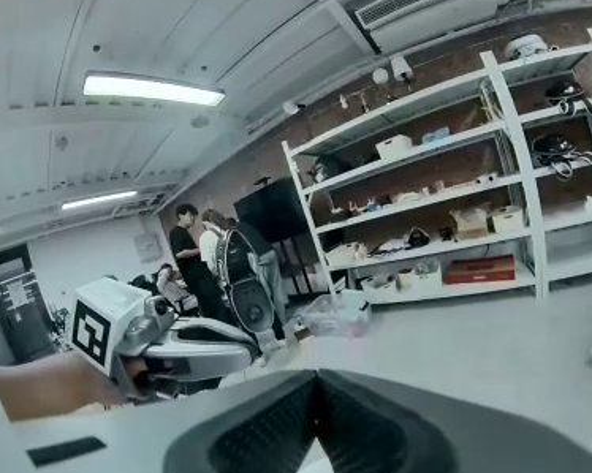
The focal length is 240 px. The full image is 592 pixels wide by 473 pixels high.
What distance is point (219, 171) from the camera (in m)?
3.796

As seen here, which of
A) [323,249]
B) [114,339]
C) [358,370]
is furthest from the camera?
[323,249]

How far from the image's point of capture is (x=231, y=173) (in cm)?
362.4

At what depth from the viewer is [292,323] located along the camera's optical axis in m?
2.673

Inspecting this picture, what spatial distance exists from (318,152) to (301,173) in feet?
1.283

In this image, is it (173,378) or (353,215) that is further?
(353,215)

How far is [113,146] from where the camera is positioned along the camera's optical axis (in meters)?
2.507

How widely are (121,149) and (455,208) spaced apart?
3.913 meters

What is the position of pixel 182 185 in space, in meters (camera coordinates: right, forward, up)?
(-2.112, 4.272, 0.954)

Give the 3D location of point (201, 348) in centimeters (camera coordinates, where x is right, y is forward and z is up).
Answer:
(-9.2, 20.8, -10.6)

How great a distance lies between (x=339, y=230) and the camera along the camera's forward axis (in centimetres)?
272.0

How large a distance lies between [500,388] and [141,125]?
3832mm

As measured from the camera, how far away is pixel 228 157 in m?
3.484

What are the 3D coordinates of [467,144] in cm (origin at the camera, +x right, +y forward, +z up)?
(157.4, 184.2, 88.6)

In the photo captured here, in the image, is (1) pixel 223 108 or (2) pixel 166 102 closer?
(2) pixel 166 102

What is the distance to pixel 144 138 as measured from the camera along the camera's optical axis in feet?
8.816

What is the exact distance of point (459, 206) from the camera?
1991mm

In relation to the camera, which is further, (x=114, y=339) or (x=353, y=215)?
(x=353, y=215)

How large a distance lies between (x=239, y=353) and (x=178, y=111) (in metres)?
2.970

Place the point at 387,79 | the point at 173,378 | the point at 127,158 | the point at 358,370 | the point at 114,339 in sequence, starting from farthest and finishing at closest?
the point at 127,158 → the point at 387,79 → the point at 358,370 → the point at 173,378 → the point at 114,339

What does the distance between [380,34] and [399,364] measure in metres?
2.626

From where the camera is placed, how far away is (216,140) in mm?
3534

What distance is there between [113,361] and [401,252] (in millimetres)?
2040
